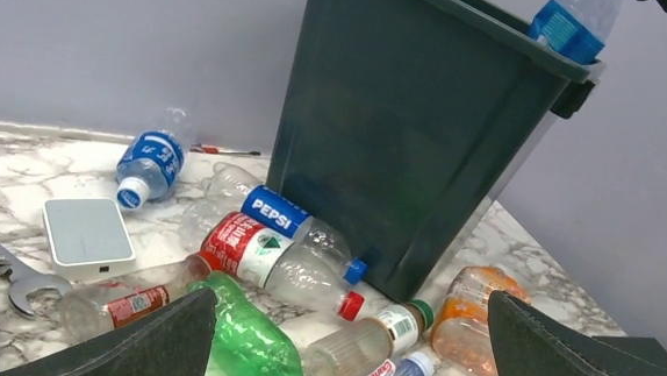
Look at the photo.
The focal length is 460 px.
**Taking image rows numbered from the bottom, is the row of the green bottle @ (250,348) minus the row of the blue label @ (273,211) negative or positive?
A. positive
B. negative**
B.

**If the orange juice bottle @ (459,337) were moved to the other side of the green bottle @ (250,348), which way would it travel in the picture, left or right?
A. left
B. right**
A.

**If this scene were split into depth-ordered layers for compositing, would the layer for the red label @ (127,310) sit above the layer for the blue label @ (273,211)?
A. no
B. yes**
B.

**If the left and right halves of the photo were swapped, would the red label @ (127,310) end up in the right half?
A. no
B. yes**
B.

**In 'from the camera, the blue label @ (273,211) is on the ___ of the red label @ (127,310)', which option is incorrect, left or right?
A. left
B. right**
A.

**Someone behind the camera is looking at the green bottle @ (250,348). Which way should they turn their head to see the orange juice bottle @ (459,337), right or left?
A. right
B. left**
A.

